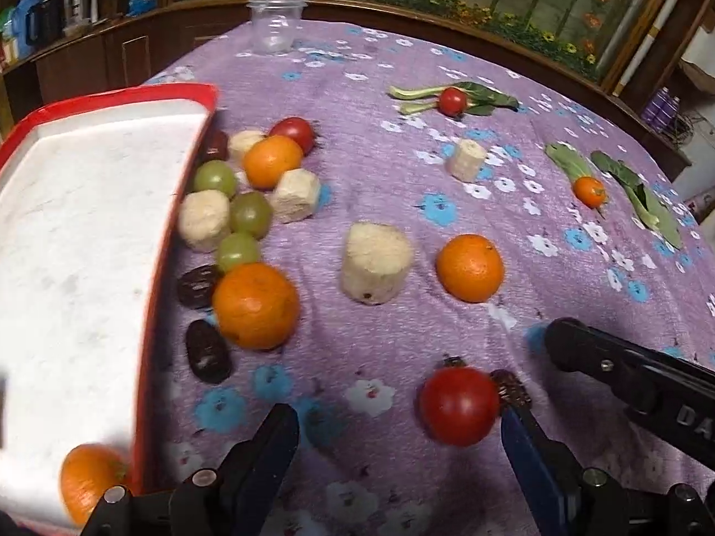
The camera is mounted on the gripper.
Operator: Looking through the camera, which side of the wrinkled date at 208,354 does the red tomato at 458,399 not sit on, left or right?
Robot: Left.
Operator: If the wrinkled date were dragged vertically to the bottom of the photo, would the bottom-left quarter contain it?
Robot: Yes.
